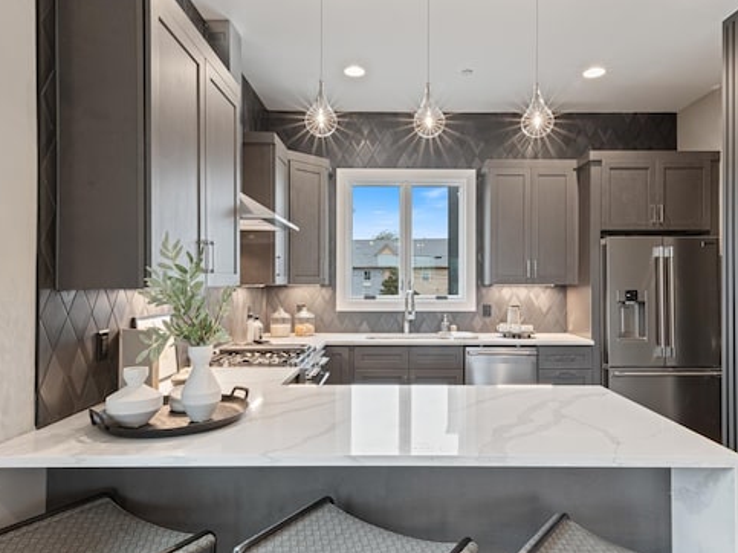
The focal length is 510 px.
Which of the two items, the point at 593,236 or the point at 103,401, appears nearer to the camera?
the point at 103,401

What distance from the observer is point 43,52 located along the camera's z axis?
1.52m

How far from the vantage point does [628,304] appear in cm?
401

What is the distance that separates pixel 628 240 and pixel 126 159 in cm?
368

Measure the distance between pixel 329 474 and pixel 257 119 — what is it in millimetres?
3529

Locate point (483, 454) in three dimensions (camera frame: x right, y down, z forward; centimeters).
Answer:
(27, 43, 122)

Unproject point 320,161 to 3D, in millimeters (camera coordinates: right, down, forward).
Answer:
(-421, -987, 4398)

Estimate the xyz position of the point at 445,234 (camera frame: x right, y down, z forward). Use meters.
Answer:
(0.71, -0.39, 4.81)

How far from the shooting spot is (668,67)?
3.85m

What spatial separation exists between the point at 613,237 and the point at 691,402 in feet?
4.55

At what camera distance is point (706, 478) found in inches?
53.5

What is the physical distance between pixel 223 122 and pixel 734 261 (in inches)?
114

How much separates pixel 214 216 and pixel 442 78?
247 cm

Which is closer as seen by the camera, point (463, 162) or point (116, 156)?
point (116, 156)

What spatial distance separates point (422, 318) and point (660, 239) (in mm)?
2001

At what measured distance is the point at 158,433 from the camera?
1361 millimetres

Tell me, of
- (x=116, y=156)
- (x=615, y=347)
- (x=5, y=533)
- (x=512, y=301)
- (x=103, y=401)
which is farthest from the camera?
(x=512, y=301)

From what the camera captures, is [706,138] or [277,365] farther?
[706,138]

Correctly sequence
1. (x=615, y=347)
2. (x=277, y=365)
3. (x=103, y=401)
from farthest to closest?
1. (x=615, y=347)
2. (x=277, y=365)
3. (x=103, y=401)

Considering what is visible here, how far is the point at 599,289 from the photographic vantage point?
13.5 feet

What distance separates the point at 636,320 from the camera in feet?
13.2

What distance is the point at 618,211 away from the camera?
4197mm

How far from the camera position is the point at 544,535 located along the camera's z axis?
124cm
